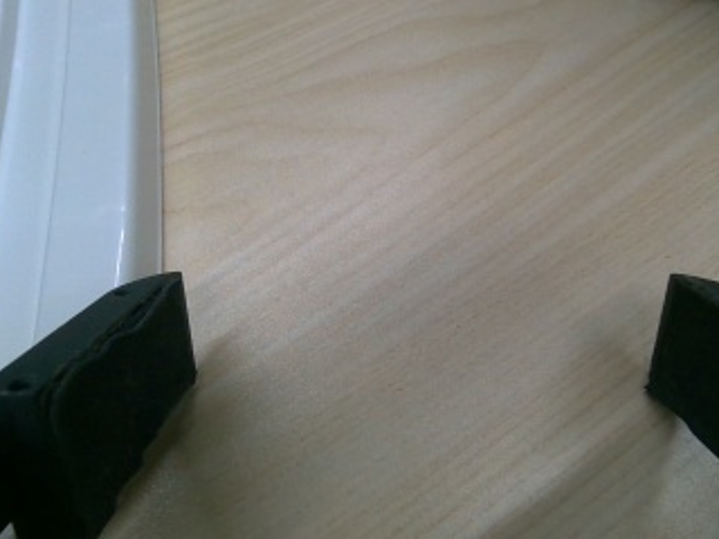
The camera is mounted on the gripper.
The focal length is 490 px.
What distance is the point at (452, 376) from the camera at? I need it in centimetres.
10.2 cm.
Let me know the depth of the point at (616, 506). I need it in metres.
0.091 m.
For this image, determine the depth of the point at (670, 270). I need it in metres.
0.111 m.
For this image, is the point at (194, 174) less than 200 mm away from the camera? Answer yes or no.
Yes.
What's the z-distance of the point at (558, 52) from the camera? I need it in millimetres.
140 mm.
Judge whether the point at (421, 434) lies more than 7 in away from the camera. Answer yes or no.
No.
